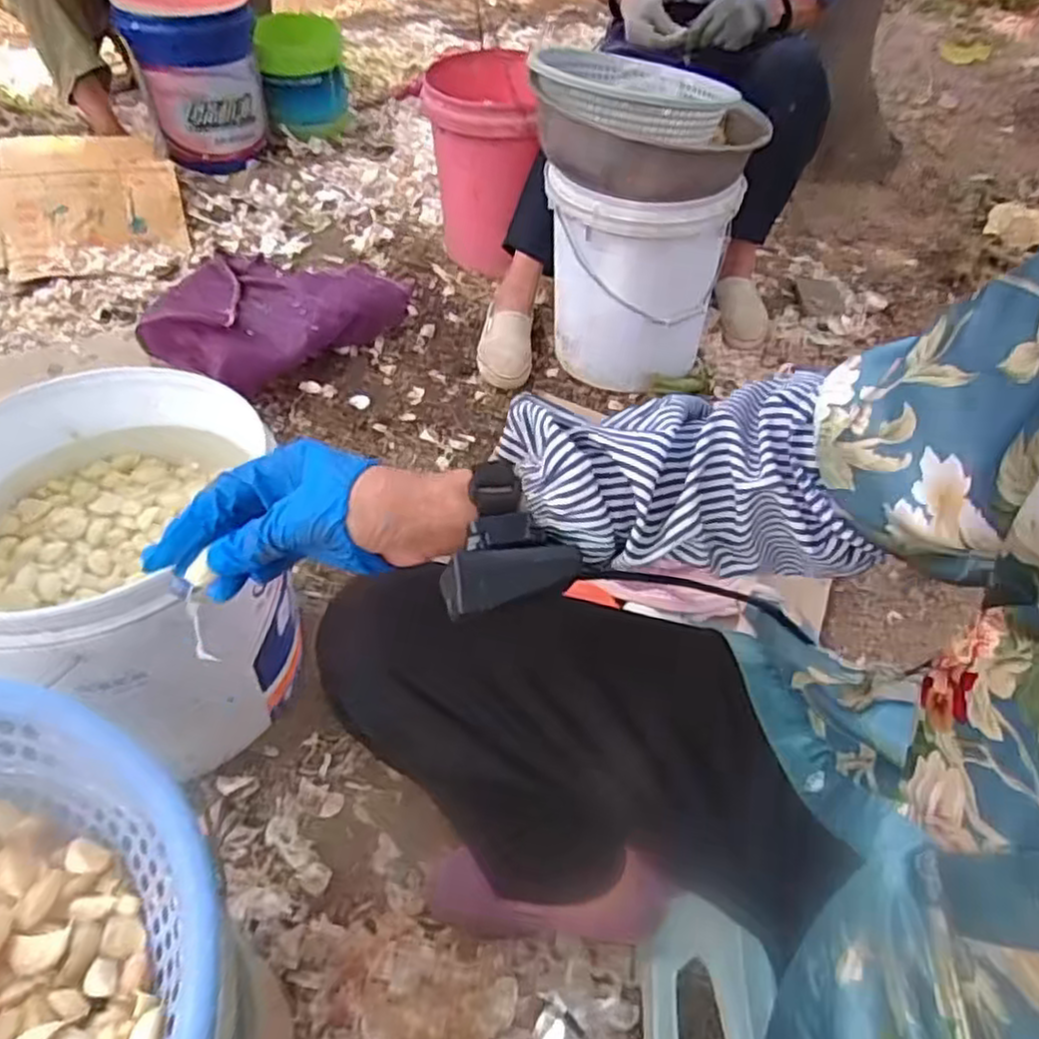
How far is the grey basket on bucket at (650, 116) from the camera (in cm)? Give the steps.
Edges: (530, 85), (771, 133)
True size: about 38.1 cm
Apparent size = sqrt((771 - 530)^2 + (133 - 85)^2) = 246 px
Focal length: about 740 px
Depth = focal length * true size / apparent size = 740 * 38.1 / 246 = 114.6 cm
